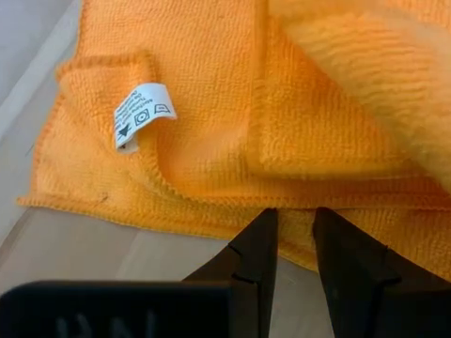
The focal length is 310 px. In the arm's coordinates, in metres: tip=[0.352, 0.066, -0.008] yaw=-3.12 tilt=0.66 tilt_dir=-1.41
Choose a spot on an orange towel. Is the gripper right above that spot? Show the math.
Orange towel: pixel (360, 122)
Spot straight below the gripper: (296, 225)
Offset right in the image ≈ 0.022 m
Offset up in the image ≈ 0.029 m
Image right, in the arm's axes = (cos(yaw), sin(yaw)) = (cos(-3.12), sin(-3.12)) = (-1.000, -0.022)
Image up, in the arm's axes = (-sin(yaw), cos(yaw)) = (0.022, -1.000)
Move = offset right · image right + offset up · image up = 0.022 · (-1.000, -0.022) + 0.029 · (0.022, -1.000) = (-0.021, -0.029) m
New position = tip + move = (0.352, 0.066) + (-0.021, -0.029) = (0.331, 0.037) m
Length of the move = √((-0.021)² + (-0.029)²) = 0.036 m
Lined up (within 0.02 m)? 0.036 ≥ 0.02, so no
